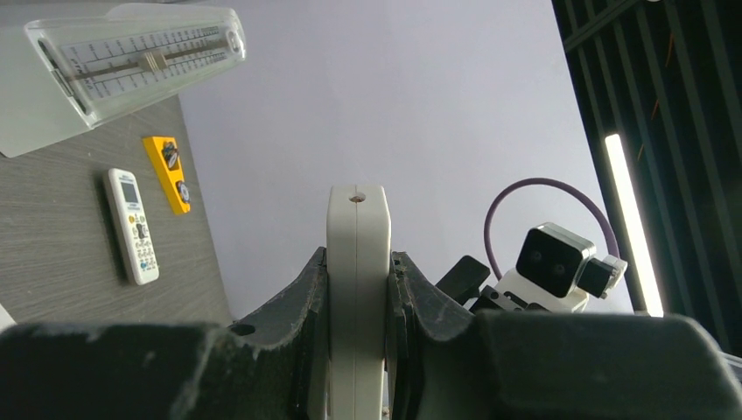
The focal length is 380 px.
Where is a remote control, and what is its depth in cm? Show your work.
Position in the image: (122, 190)
Endpoints: (117, 169), (145, 283)
Apparent size = √((145 - 117)² + (283 - 169)²) = 117 px
Actual size ≈ 12.9 cm
Distance from the camera = focal length · actual size / apparent size = 380 · 12.9 / 117 = 41.9 cm
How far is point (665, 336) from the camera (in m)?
0.03
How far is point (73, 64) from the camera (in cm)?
28.1
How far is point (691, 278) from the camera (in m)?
2.02
